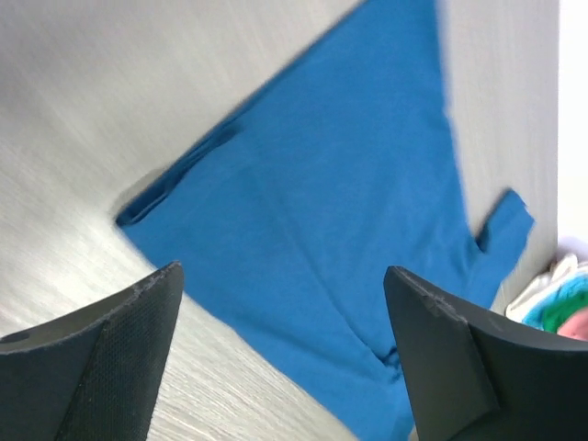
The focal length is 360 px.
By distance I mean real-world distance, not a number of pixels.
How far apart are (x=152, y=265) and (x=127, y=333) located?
0.581ft

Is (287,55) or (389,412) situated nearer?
(287,55)

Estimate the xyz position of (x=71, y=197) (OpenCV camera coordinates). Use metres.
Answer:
(-0.136, -0.015, 0.218)

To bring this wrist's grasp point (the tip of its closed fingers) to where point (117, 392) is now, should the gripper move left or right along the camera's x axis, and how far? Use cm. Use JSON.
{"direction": "left", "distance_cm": 4.1}

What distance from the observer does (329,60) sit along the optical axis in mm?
291

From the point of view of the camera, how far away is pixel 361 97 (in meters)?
0.322

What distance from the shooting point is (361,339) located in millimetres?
445

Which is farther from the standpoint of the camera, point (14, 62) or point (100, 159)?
point (100, 159)

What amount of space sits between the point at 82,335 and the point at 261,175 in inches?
8.78

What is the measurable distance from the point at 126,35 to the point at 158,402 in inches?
11.03

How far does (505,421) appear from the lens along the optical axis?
2.75 inches

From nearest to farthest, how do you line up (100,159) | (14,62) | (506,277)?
(14,62) < (100,159) < (506,277)

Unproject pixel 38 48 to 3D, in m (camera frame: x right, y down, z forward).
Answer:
(-0.134, -0.091, 0.187)

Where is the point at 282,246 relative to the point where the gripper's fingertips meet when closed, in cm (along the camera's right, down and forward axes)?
(-0.8, 0.3, 17.5)

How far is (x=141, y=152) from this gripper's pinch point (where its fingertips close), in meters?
0.142

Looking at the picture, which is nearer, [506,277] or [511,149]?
[511,149]

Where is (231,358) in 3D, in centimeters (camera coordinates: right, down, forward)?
(-5.9, 12.7, 33.6)

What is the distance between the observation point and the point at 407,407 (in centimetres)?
57.9

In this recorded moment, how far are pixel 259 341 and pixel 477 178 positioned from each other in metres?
0.359

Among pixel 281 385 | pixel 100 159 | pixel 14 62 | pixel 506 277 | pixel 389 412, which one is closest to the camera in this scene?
pixel 14 62

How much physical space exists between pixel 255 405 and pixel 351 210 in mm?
227

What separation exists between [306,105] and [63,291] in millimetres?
221

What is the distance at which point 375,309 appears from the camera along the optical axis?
44.1 centimetres

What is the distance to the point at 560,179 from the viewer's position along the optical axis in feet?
2.181

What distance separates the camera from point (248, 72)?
25.6 centimetres

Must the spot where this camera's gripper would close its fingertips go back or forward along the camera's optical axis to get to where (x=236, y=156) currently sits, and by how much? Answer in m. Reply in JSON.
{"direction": "forward", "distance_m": 0.119}

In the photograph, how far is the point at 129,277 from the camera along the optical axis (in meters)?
0.255
